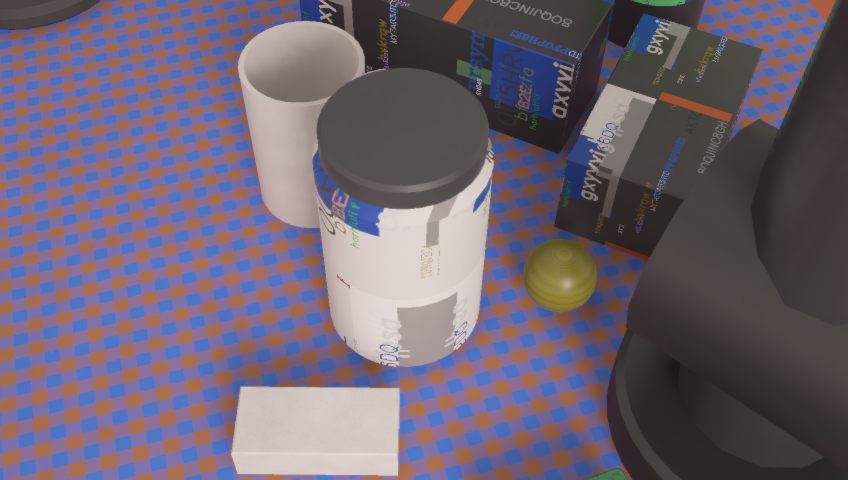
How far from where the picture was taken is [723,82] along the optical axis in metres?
0.564

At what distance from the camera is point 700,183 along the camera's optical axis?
1.256 feet

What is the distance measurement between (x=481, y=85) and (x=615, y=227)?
124mm

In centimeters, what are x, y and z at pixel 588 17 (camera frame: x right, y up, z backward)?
(9.8, 13.2, -57.7)

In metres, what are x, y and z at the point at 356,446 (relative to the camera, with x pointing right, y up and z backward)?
(-0.032, -0.098, -0.462)

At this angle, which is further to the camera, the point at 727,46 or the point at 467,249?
the point at 727,46

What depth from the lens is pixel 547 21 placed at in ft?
1.883

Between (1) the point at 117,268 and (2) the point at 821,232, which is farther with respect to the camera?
(1) the point at 117,268

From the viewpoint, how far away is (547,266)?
20.14 inches

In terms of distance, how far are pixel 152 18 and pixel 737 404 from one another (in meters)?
0.479

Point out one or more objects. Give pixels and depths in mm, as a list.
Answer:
- box [653,133]: 538 mm

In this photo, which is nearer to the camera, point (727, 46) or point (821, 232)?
point (821, 232)

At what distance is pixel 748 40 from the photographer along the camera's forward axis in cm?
67.8

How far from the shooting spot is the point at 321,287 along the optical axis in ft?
1.793

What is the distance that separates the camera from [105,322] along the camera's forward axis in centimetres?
53.1

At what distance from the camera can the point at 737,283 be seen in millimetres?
373

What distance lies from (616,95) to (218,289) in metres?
0.251

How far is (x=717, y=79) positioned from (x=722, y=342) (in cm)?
23.2
